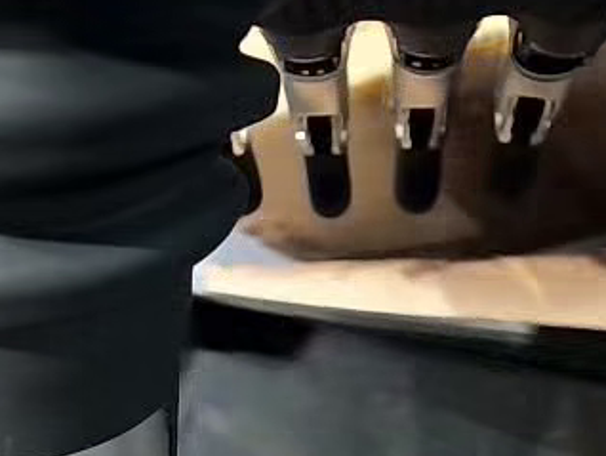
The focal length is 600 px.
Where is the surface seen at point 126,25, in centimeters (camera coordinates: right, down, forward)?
(-1.3, -1.5, 5.1)

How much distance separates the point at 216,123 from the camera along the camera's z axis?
59mm

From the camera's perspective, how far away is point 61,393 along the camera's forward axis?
0.205ft

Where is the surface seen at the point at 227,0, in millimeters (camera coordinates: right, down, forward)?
(-6, -19, 56)

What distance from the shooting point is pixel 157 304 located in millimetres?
63

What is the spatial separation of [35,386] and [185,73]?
0.033 metres

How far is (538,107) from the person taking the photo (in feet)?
0.385

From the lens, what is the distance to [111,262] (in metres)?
0.057

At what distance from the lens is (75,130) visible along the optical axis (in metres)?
0.050

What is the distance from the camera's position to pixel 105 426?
6.7 cm

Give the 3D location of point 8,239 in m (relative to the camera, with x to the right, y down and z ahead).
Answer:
(-0.024, 0.001, 0.055)

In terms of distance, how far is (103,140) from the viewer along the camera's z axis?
51 mm

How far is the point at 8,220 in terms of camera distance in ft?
0.176
